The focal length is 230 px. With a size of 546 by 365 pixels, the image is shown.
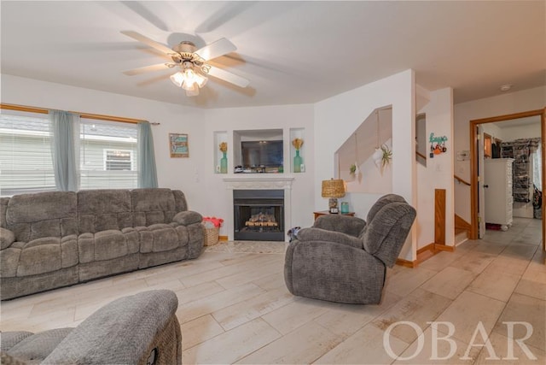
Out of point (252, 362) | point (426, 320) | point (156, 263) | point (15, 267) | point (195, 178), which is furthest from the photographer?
point (195, 178)

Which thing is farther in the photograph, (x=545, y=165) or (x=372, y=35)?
(x=545, y=165)

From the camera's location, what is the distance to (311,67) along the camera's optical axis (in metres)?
2.67

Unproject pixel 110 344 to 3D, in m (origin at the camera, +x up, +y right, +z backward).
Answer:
(-0.45, -0.45, -0.64)

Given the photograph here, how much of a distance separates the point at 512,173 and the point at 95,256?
27.8 feet

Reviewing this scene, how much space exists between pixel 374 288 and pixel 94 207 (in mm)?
3356

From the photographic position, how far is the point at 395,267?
111 inches

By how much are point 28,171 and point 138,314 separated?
3394 millimetres

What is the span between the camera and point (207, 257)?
3.25 metres

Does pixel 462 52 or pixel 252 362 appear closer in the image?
pixel 252 362

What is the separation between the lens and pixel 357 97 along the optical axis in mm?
3336

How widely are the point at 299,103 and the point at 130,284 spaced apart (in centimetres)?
352

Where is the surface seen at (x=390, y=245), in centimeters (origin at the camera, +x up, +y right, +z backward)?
(-49, 91, -179)

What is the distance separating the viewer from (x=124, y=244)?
2.64 metres

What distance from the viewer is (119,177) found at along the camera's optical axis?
351 cm

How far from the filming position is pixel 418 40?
7.09 feet

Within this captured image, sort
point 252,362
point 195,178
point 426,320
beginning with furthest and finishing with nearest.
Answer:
point 195,178 → point 426,320 → point 252,362

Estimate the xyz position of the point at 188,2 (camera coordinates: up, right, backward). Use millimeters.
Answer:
(1283, -605, -1643)

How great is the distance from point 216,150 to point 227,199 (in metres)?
0.96

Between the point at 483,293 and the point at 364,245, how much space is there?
138cm

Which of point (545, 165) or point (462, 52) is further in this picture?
point (545, 165)

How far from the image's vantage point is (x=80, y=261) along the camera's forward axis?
95.1 inches

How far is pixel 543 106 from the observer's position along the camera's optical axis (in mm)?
3334
